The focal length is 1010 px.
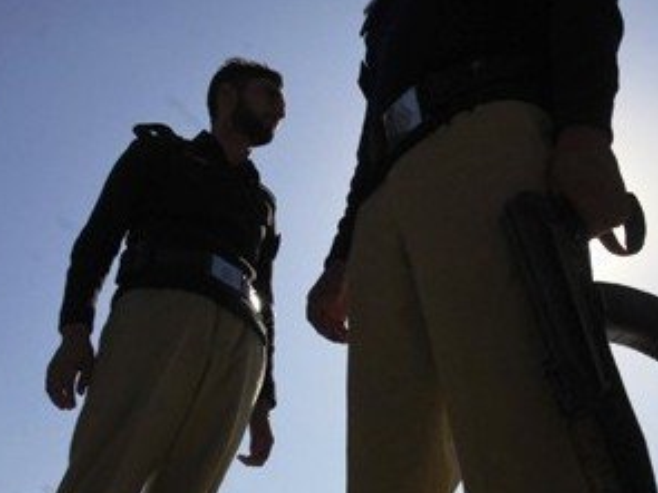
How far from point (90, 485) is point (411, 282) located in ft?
5.00

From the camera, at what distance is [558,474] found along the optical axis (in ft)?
6.14

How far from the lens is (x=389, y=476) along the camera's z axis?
2.28 metres

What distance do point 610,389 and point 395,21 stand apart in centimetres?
123

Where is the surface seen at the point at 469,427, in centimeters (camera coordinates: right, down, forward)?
(28, 36, 199)

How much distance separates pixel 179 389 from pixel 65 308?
26.5 inches

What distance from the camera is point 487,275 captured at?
2.07 metres

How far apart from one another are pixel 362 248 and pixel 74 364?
1.69 meters

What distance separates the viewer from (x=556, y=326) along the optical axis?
1887 mm

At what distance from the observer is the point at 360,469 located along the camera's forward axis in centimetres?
231

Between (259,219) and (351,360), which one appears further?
(259,219)

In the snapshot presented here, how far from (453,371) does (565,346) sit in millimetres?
267

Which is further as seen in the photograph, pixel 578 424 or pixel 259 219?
pixel 259 219

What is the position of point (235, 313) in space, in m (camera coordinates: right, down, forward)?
(-0.35, 0.25, 3.74)

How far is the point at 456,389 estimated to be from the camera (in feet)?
6.71

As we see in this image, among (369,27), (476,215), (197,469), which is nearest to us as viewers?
(476,215)

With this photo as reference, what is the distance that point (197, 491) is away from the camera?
3509 mm

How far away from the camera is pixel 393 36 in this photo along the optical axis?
8.53 feet

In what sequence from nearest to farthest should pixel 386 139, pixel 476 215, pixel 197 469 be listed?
pixel 476 215, pixel 386 139, pixel 197 469

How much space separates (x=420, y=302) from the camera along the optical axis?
89.2 inches

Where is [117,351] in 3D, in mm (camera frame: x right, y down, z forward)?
(-750, 371, 3532)

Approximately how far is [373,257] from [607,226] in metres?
0.56

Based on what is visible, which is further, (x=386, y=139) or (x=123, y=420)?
(x=123, y=420)
